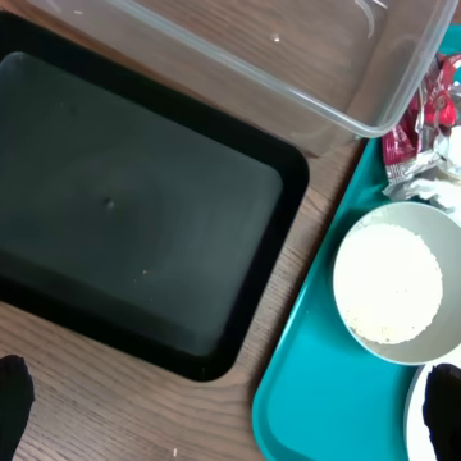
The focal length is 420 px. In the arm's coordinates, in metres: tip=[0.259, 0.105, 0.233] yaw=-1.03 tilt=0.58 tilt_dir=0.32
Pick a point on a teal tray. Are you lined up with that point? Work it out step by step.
Teal tray: pixel (332, 395)
Where the gripper would land: (185, 306)
Gap right in the picture ≈ 0.121 m
Gap up in the picture ≈ -0.071 m
Picture right, in the arm's axes = (cos(yaw), sin(yaw)) = (cos(-1.03), sin(-1.03)) = (0.515, -0.857)
Picture up, in the arm's axes = (-sin(yaw), cos(yaw)) = (0.857, 0.515)
Move = gap right * picture right + gap up * picture up = 0.121 * (0.515, -0.857) + (-0.071) * (0.857, 0.515) = (0.001, -0.140) m
Goal = tip + move = (0.259, 0.105) + (0.001, -0.140) = (0.260, -0.035) m
Distance to move = sqrt(0.001^2 + (-0.140)^2) = 0.140 m
Lined up (within 0.02 m)? 0.140 >= 0.02, so no
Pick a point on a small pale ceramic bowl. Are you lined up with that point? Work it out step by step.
Small pale ceramic bowl: pixel (411, 215)
Where the gripper would land: (185, 306)
Gap right in the picture ≈ 0.175 m
Gap up in the picture ≈ 0.074 m
Picture right, in the arm's axes = (cos(yaw), sin(yaw)) = (cos(-1.03), sin(-1.03)) = (0.515, -0.857)
Picture up, in the arm's axes = (-sin(yaw), cos(yaw)) = (0.857, 0.515)
Move = gap right * picture right + gap up * picture up = 0.175 * (0.515, -0.857) + 0.074 * (0.857, 0.515) = (0.154, -0.112) m
Goal = tip + move = (0.259, 0.105) + (0.154, -0.112) = (0.413, -0.007) m
Distance to move = sqrt(0.154^2 + (-0.112)^2) = 0.190 m
Lined up (within 0.02 m)? 0.190 >= 0.02, so no
